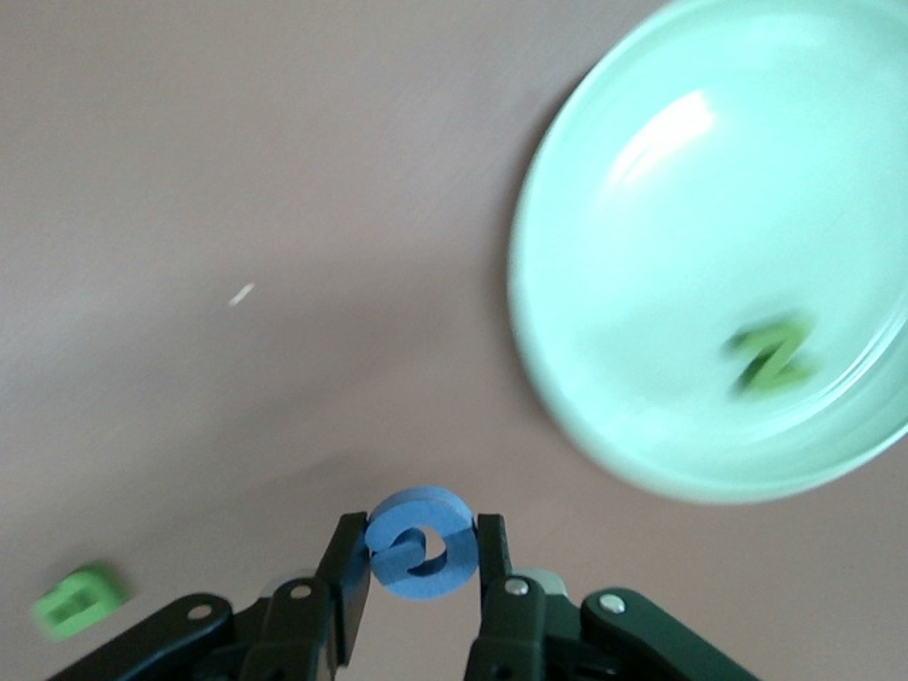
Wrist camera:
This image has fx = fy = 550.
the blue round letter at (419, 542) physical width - 1 inch
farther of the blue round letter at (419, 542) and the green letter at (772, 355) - the green letter
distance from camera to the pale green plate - 9 inches
